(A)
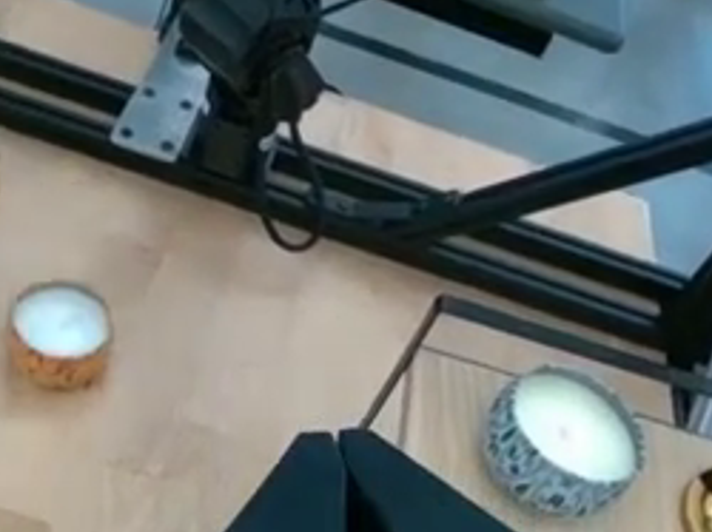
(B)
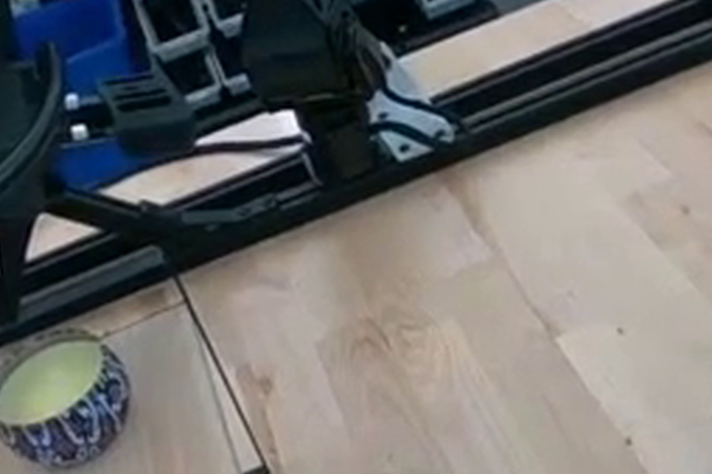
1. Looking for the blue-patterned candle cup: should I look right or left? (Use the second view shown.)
Left
